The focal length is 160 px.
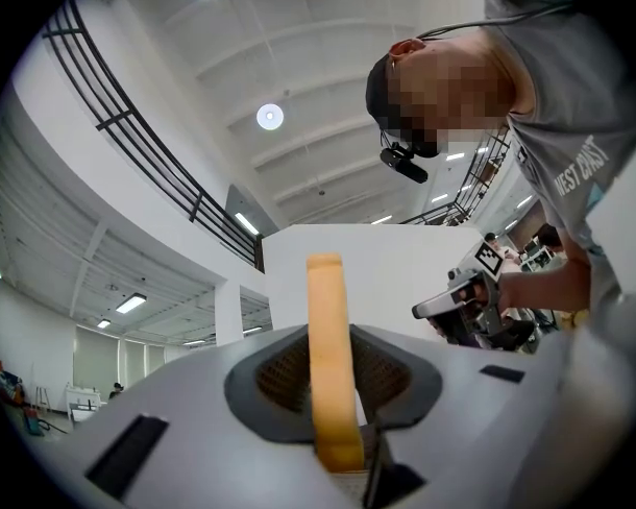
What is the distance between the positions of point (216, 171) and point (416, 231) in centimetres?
404.7

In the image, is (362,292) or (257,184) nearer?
(362,292)

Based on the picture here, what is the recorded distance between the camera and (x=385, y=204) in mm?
7037

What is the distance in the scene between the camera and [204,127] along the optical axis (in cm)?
215.2

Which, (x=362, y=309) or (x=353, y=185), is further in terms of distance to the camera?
(x=353, y=185)

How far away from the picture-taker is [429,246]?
225.9 centimetres

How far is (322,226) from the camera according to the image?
118.04 inches

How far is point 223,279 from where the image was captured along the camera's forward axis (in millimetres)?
1793

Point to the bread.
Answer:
[328,328]

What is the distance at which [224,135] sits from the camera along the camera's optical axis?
2.90m

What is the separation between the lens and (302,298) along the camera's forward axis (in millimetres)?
2449

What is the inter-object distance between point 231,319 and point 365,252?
2.14 m

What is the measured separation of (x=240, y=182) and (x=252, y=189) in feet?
1.76

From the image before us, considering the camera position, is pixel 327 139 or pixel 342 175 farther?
pixel 342 175

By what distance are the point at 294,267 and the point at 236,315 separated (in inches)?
50.47

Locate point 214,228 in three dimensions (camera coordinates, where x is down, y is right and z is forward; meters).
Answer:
(-0.389, -1.622, 2.194)

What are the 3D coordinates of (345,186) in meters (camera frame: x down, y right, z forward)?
(-2.641, 1.056, 5.684)

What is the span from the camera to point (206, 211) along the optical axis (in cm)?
210.1
